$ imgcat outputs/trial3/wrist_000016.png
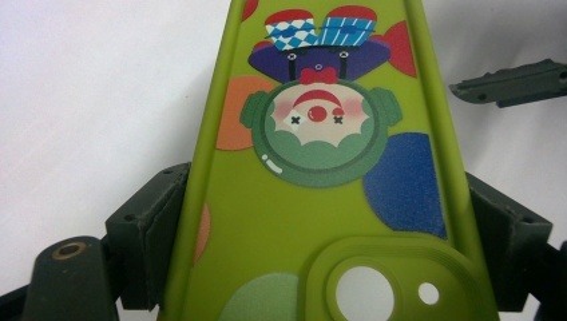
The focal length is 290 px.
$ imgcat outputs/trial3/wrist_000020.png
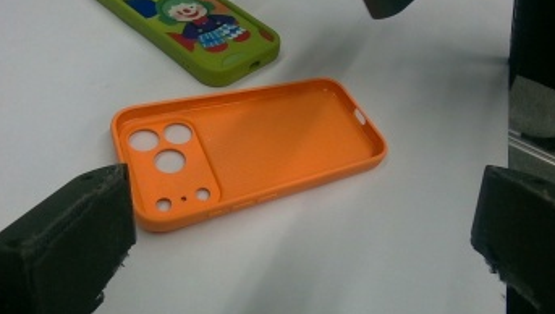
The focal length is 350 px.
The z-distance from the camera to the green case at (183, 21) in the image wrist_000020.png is 9.8 inches.
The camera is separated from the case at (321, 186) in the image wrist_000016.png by 2.7 inches.
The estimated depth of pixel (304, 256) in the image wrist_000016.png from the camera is 2.5 inches.
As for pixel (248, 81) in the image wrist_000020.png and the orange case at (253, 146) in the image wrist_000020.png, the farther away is pixel (248, 81) in the image wrist_000020.png.
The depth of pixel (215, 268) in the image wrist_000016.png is 2.5 inches.
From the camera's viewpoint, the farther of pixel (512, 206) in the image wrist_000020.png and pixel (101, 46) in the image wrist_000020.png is pixel (101, 46) in the image wrist_000020.png.
